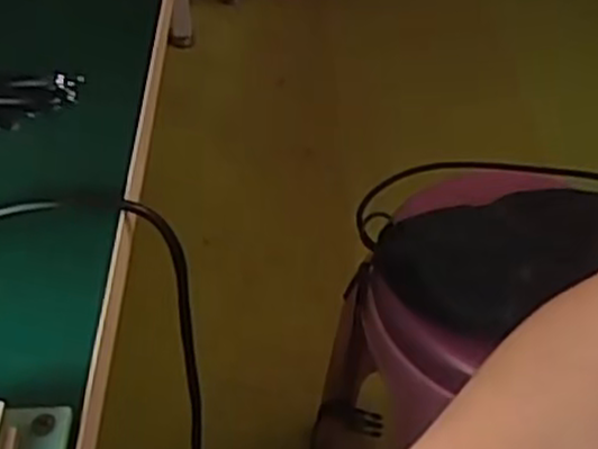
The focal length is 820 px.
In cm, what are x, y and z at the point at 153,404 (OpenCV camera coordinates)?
(-18.2, 22.7, 104.8)

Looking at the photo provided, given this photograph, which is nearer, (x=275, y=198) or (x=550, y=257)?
(x=550, y=257)

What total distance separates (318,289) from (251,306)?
4.92 inches

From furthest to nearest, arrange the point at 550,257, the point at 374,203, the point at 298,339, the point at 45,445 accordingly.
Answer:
the point at 298,339 > the point at 374,203 > the point at 550,257 > the point at 45,445

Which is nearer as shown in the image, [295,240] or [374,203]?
[374,203]

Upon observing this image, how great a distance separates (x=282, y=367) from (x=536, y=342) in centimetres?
99.6

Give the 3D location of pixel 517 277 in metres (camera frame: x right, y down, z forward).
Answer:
(0.180, 0.043, 0.665)

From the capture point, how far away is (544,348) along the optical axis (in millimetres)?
307

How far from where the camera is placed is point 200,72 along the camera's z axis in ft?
6.083

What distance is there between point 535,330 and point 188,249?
3.467 feet

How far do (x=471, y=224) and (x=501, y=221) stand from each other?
0.085ft

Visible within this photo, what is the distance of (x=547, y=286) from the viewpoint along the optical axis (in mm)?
663

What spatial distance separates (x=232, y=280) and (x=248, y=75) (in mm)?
730

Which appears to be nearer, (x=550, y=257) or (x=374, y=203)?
(x=550, y=257)

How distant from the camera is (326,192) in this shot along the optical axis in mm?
1475

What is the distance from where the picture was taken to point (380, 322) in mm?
710

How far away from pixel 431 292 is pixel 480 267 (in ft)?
0.150

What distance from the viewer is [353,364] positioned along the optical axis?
932mm

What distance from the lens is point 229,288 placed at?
4.344ft

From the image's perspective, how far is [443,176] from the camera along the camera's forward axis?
0.770 m

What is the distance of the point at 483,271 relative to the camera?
66.8 cm

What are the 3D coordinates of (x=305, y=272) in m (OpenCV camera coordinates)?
(0.012, 0.082, 1.393)

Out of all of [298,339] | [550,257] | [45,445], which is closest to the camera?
[45,445]
